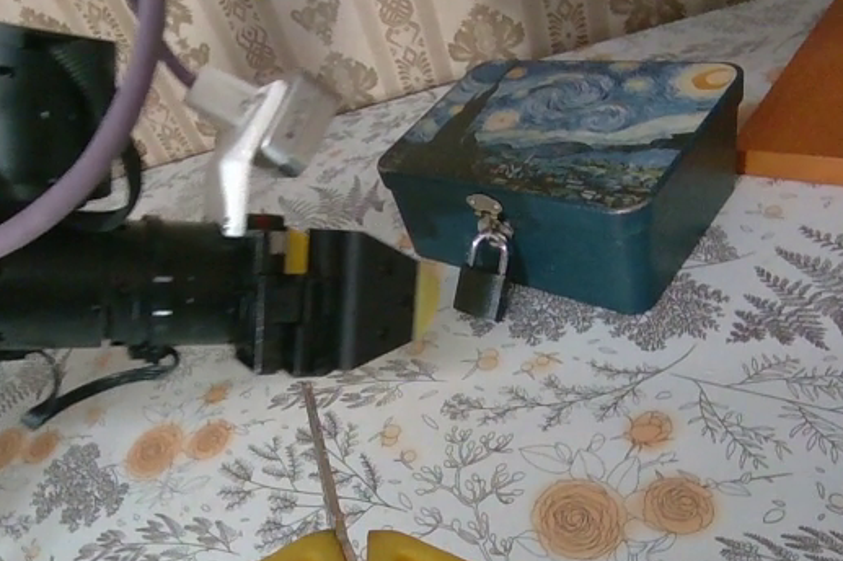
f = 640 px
In camera coordinates, the blue tin has a depth of 32.2 centimeters.
In the real world, the longest dimension of the padlock is about 4.9 centimeters.
For the padlock, the width is 2.8 centimeters.
The padlock sits 37.0 centimeters from the camera.
